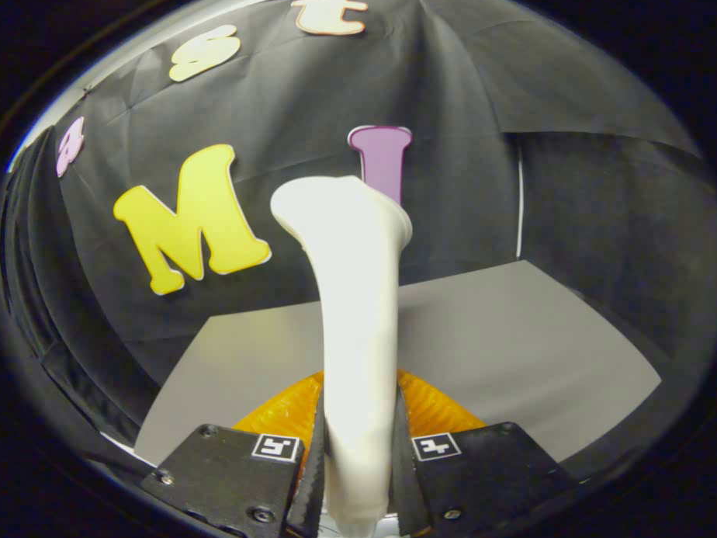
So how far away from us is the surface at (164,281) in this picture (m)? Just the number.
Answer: 0.437
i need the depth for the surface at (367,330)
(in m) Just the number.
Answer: 0.119
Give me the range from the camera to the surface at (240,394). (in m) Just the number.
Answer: 0.172
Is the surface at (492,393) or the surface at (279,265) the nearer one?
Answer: surface at (492,393)
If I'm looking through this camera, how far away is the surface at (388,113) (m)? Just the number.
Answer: 0.413
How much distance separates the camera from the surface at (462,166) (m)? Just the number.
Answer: 0.464
